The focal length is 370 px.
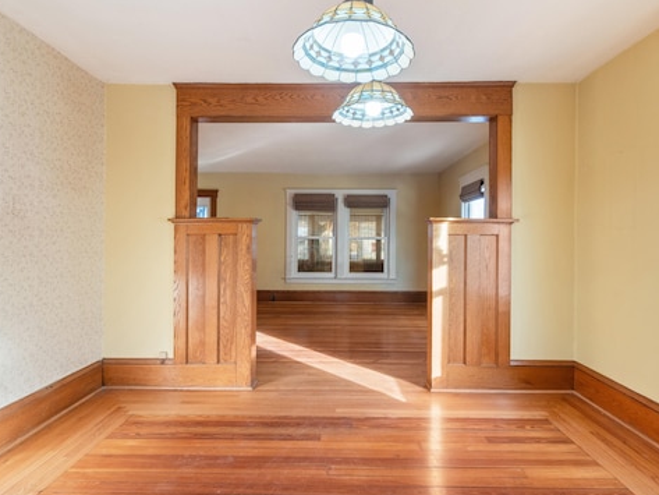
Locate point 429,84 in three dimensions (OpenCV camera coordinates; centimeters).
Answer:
(73, -118, 268)

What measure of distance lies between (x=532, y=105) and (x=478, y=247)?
110 centimetres

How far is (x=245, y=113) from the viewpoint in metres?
2.75

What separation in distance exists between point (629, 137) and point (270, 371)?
9.75 feet

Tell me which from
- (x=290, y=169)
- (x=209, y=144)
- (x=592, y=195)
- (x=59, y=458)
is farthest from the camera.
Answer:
(x=290, y=169)

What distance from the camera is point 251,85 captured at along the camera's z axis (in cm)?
272

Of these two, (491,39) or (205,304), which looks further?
(205,304)

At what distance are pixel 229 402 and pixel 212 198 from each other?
4.67 metres

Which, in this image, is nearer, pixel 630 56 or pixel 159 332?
pixel 630 56

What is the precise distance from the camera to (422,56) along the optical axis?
7.55ft

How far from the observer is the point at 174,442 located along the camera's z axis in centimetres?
202

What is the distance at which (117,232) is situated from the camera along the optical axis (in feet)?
9.15

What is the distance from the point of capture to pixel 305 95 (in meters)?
2.73

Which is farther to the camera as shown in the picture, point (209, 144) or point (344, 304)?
point (344, 304)

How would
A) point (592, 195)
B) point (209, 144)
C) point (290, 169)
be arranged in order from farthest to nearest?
point (290, 169)
point (209, 144)
point (592, 195)

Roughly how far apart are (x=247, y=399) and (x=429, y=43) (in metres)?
2.54

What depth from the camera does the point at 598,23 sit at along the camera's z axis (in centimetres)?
192

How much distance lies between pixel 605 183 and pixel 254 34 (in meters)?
2.35

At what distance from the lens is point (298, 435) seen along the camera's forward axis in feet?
6.85

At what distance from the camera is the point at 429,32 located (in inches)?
80.1

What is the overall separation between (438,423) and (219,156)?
4.35 m

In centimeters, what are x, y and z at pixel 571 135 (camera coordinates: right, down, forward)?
(176, -81, 266)

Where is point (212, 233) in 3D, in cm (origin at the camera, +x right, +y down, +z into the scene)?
(-86, -10, 275)
